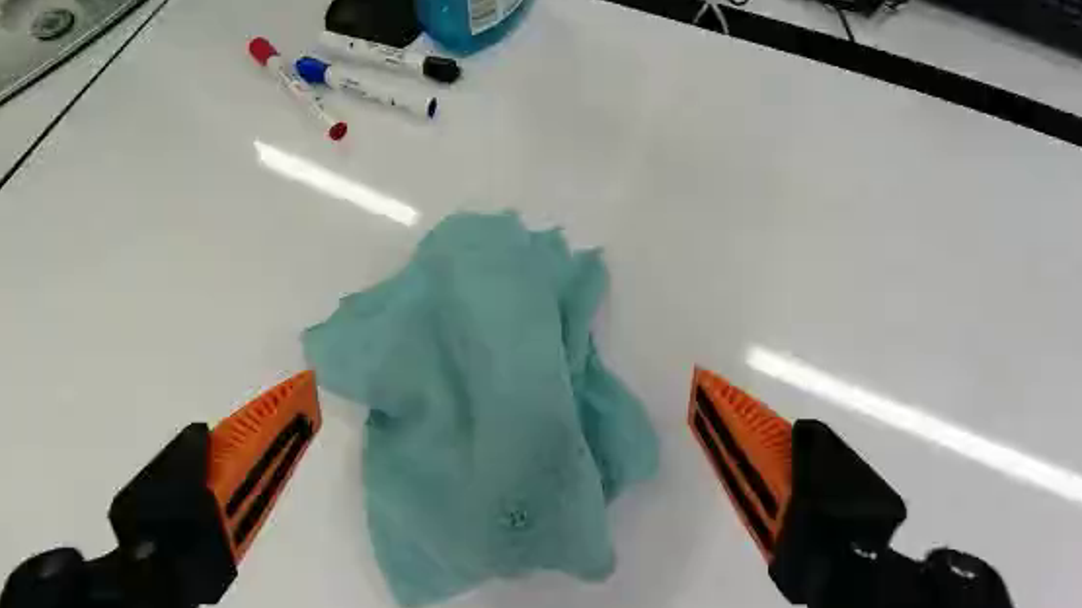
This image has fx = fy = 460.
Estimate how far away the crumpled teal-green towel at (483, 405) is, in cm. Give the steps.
Actual span ≈ 19.2 cm
Edge pixels: (431, 229), (532, 571)
Span in the image = √((532 - 431)² + (571 - 229)²) = 357 px
Depth = focal length · actual span / span in the image = 460 · 19.2 / 357 = 24.7 cm
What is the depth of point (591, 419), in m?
0.264
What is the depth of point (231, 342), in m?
0.290
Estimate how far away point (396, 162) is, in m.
0.346
